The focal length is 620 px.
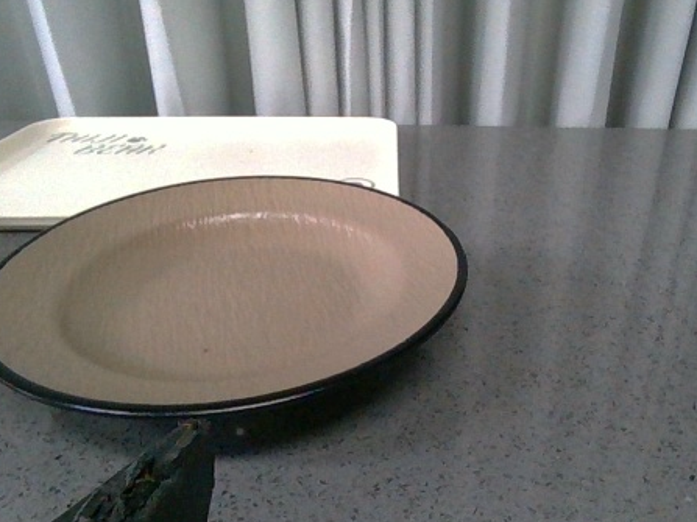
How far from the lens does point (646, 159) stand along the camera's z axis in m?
0.606

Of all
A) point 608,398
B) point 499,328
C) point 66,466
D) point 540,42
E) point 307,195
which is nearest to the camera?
point 66,466

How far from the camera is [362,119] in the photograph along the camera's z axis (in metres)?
0.689

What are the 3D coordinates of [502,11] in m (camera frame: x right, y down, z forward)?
(0.165, -0.265, 0.663)

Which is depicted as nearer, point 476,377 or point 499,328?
point 476,377

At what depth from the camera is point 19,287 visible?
0.980 ft

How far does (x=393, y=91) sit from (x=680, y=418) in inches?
20.59

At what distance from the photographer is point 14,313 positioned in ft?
0.916

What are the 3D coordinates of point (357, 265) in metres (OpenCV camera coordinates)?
(0.006, 0.003, 0.346)

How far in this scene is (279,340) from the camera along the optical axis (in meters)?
0.293

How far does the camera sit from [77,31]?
2.367ft

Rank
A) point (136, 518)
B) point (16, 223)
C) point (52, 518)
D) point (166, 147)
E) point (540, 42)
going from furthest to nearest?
point (540, 42) > point (166, 147) > point (16, 223) > point (52, 518) > point (136, 518)

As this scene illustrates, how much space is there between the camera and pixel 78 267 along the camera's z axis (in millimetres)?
326

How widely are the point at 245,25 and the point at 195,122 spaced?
0.398ft

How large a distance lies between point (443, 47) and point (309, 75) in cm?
15.2

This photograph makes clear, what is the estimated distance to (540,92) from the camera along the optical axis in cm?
72.1

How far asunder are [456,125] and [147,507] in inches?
27.38

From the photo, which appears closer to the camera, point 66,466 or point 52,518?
point 52,518

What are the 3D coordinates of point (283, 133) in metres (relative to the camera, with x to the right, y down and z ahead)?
(-0.068, -0.134, 0.674)

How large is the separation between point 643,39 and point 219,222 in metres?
0.545

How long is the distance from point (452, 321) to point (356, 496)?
5.33 inches

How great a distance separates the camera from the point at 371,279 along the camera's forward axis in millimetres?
331
